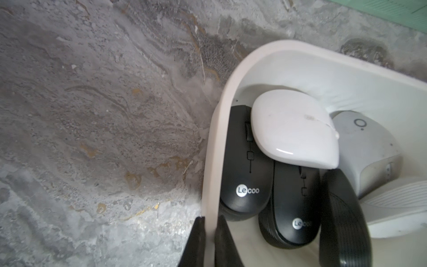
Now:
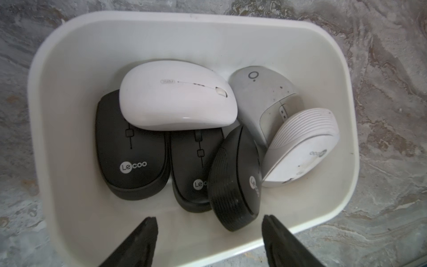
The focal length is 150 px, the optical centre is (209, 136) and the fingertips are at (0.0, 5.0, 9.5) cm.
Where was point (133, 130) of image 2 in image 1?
[253, 153]
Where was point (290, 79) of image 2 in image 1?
[394, 136]
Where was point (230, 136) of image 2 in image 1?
[330, 179]
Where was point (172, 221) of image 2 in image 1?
[252, 249]
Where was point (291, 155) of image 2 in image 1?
[399, 220]
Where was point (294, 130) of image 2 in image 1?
[413, 197]
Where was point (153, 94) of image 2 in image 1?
[293, 127]
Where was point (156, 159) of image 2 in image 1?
[267, 188]
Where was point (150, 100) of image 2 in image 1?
[289, 132]
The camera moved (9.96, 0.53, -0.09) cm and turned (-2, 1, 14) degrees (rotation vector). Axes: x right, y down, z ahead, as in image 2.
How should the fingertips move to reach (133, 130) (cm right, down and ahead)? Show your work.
Same point in image 1: (253, 153)
Lens distortion: small
Corrected for the turn = (253, 153) rotated by (2, -1, -14) degrees = (252, 137)
Parallax in x = 252 - 133 = 119 px
Pixels from centre = 252 - 209 = 43 px
Depth = (focal length * move right - pixels from centre * move ahead) / parallax = (150 * 9.96 - 43 * (-0.09)) / 119 = (1494 - (-3.87)) / 119 = 1497.87 / 119 = 12.6 cm
Right of the camera = (x - centre x) * depth / focal length = (133 - 209) * 12.6 / 150 = -6.4 cm
Down from the camera = (y - centre y) * depth / focal length = (130 - 136) * 12.6 / 150 = -0.5 cm
From the fingertips = (right, down, depth) - fingertips = (-6.4, -0.5, 12.6) - (0.0, 5.0, 9.5) = (-6.4, -5.5, 3.1) cm
Between the fingers? no
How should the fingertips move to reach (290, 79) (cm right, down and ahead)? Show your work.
Same point in image 1: (394, 136)
Lens distortion: small
Corrected for the turn = (394, 136) rotated by (2, -1, -14) degrees = (383, 87)
Parallax in x = 383 - 290 = 93 px
Pixels from centre = 383 - 209 = 174 px
Depth = (focal length * move right - pixels from centre * move ahead) / parallax = (150 * 9.96 - 174 * (-0.09)) / 93 = (1494 - (-15.66)) / 93 = 1509.66 / 93 = 16.2 cm
Right of the camera: about 8.7 cm
Down from the camera: about -5.8 cm
From the fingertips = (right, down, depth) - fingertips = (8.7, -5.8, 16.2) - (0.0, 5.0, 9.5) = (8.7, -10.8, 6.7) cm
Between the fingers? no
